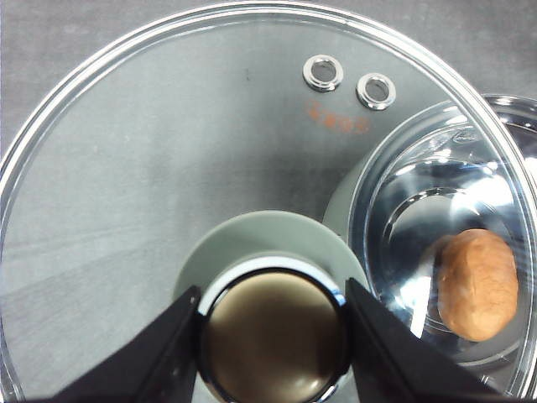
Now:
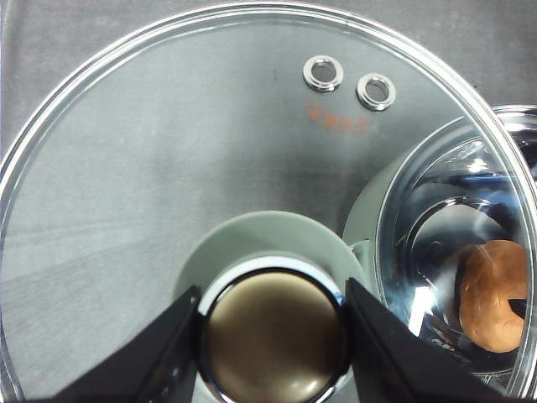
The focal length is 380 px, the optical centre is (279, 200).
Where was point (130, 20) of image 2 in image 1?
[99, 27]
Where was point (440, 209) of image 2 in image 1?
[415, 201]
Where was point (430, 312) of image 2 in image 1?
[409, 304]
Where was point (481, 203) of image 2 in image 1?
[455, 193]
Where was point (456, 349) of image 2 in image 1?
[437, 340]
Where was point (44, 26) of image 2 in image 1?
[13, 37]
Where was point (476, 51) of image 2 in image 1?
[446, 43]
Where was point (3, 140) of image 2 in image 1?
out of view
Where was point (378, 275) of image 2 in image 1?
hidden
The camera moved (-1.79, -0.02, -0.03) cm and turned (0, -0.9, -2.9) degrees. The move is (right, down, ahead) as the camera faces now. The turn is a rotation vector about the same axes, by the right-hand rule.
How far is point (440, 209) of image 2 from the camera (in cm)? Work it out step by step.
Match in image 1: (415, 201)
Lens distortion: small
Without the rotation = (415, 201) rotated by (0, 0.9, 2.9) degrees = (422, 208)
Shift in x = 422 - 440 = -18 px
Pixels from centre = 422 - 279 = 143 px
Depth = (focal length × move right - pixels from centre × move ahead) / shift = (380 × (-1.79) - 143 × (-0.03)) / (-18) = (-680.2 - (-4.29)) / (-18) = -675.91 / (-18) = 37.6 cm
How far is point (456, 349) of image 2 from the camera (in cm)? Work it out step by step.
Match in image 1: (437, 340)
Lens distortion: small
Without the rotation = (437, 340) rotated by (0, 0.9, 2.9) degrees = (437, 349)
Shift in x = 437 - 456 = -19 px
Pixels from centre = 437 - 279 = 158 px
Depth = (focal length × move right - pixels from centre × move ahead) / shift = (380 × (-1.79) - 158 × (-0.03)) / (-19) = (-680.2 - (-4.74)) / (-19) = -675.46 / (-19) = 35.6 cm
